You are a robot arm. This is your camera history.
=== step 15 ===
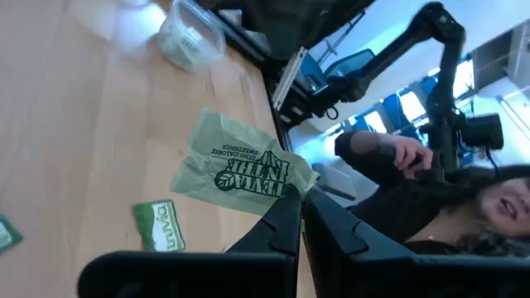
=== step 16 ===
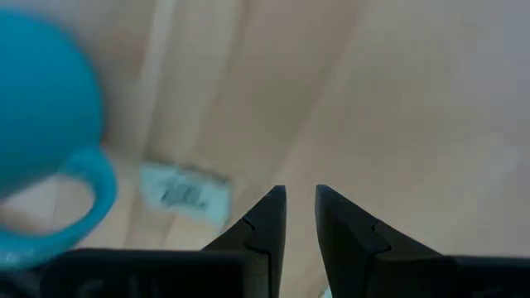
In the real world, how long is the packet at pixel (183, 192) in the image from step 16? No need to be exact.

6 centimetres

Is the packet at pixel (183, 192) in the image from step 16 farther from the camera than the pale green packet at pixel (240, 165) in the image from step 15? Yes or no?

yes

